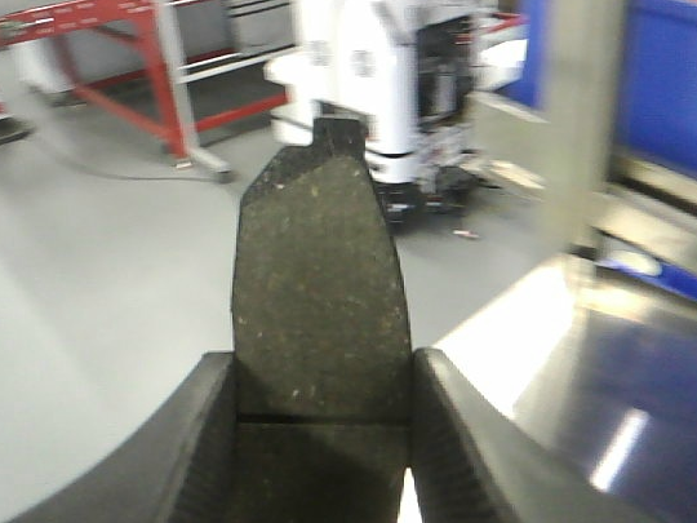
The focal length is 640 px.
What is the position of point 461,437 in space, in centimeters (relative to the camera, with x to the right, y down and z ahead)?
(1.5, 2.3, 8.7)

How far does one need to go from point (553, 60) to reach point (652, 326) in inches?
10.66

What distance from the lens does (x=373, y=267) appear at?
0.391 feet

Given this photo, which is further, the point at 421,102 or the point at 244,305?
the point at 421,102

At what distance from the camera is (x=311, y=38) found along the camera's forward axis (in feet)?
7.107

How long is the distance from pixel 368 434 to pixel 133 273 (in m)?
2.275

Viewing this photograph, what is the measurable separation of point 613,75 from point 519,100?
19.0 cm

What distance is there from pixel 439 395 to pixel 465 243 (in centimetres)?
225.8

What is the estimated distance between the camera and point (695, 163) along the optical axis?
27.25 inches

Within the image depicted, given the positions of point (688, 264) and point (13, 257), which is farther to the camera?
point (13, 257)

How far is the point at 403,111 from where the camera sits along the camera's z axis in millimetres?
2086

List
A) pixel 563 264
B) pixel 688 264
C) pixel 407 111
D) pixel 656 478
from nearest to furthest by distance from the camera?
1. pixel 656 478
2. pixel 688 264
3. pixel 563 264
4. pixel 407 111

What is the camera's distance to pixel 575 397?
53.0 centimetres

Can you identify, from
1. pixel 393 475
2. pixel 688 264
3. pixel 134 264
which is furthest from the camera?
pixel 134 264

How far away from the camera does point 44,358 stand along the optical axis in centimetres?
189.8

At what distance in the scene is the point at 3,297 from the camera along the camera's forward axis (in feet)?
7.156

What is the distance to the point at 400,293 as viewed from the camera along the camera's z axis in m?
0.120

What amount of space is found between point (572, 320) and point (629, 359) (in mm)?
64

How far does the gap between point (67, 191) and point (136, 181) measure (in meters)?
0.306

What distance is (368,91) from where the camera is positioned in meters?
2.090

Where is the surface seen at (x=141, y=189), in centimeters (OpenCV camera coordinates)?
(-93.2, -32.5, 283.2)

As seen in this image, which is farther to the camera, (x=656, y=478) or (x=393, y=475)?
(x=656, y=478)

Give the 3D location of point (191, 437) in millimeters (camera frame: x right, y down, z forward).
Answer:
(-21, 23, 84)
